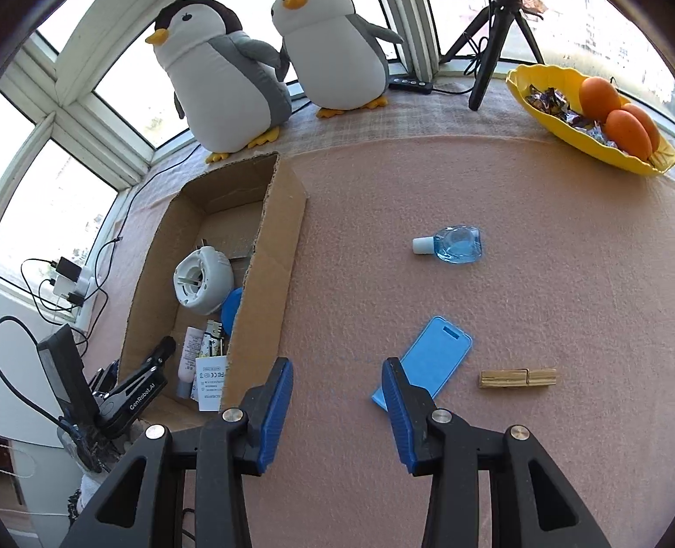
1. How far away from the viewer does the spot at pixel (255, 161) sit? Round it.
10 inches
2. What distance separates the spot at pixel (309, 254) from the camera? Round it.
10 inches
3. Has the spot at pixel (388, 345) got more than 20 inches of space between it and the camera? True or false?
false
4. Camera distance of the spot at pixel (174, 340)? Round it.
10 inches
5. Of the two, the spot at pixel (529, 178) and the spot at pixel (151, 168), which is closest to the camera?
the spot at pixel (529, 178)
